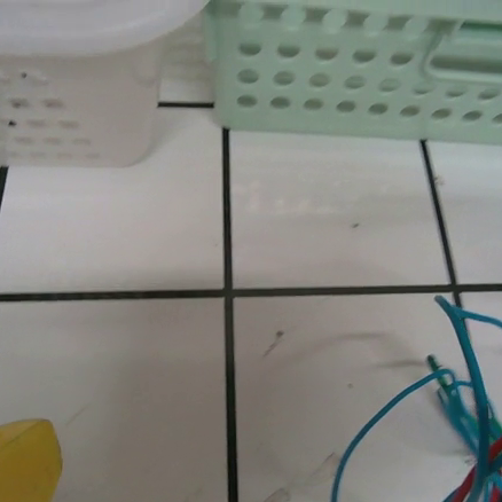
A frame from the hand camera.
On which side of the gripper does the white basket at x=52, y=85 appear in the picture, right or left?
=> left
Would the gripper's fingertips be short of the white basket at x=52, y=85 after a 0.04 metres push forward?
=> Yes.
